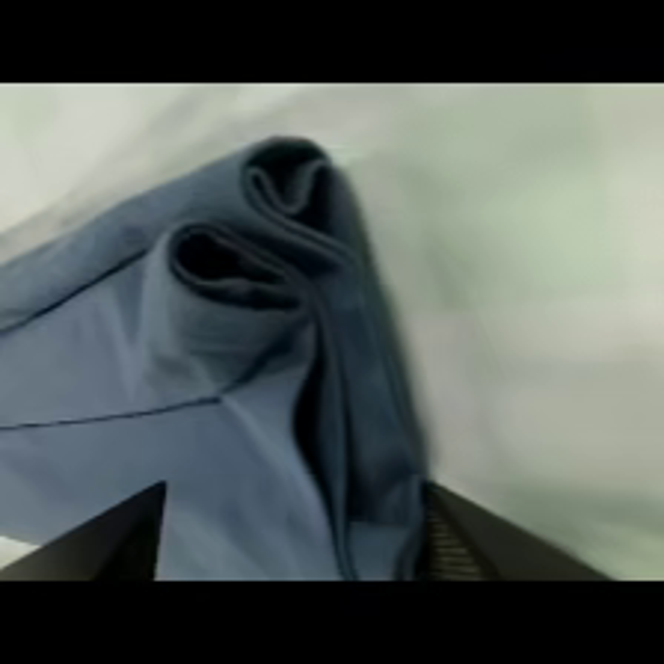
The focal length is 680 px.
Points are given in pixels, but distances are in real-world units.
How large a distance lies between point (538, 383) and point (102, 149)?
6.11 inches

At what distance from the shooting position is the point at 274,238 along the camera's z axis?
0.173 m

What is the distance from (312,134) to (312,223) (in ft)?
0.070

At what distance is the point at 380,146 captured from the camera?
0.148 metres

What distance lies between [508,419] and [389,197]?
5.6 cm

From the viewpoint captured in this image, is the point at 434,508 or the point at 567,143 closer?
the point at 567,143

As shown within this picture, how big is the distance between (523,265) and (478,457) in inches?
2.06

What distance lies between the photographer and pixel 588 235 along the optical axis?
123 millimetres

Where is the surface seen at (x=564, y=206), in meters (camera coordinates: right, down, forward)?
(0.050, -0.030, 0.124)

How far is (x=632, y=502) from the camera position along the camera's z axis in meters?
0.142

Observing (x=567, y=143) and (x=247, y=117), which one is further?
(x=247, y=117)

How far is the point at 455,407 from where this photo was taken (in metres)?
0.164

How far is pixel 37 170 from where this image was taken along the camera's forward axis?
0.836 ft

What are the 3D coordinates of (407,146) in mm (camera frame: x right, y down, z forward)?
(25, -47, 143)

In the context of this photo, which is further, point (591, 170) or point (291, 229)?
point (291, 229)

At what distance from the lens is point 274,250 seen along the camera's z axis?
0.578 ft

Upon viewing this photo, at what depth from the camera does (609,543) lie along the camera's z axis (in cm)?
14.8

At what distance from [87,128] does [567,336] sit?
6.48 inches

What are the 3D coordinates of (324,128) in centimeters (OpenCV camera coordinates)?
(0.8, -5.5, 15.6)

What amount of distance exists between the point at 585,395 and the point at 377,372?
5.2 centimetres

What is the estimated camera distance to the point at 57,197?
9.90 inches
